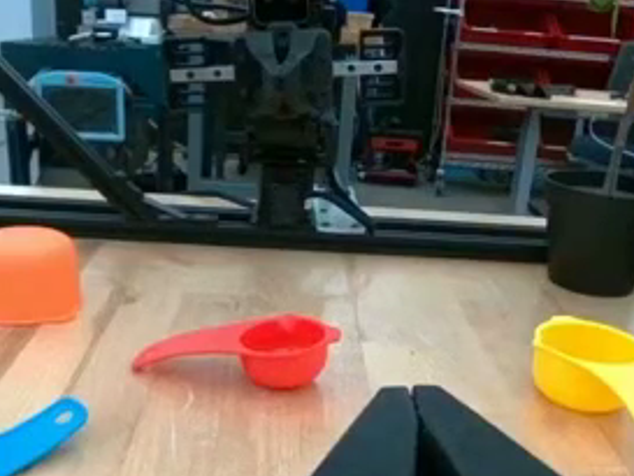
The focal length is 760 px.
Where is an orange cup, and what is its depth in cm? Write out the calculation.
Pixel: (12, 275)
Endpoints: (9, 228), (9, 323)
Size in pixels = 323 - 228 = 95 px
True size: about 6.7 cm
Depth = focal length * true size / size in pixels = 760 * 6.7 / 95 = 53.6 cm
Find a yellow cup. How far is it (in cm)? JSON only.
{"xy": [595, 377], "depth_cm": 45.3}
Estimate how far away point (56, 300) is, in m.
0.539
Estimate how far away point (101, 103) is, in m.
2.522
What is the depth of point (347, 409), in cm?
45.8
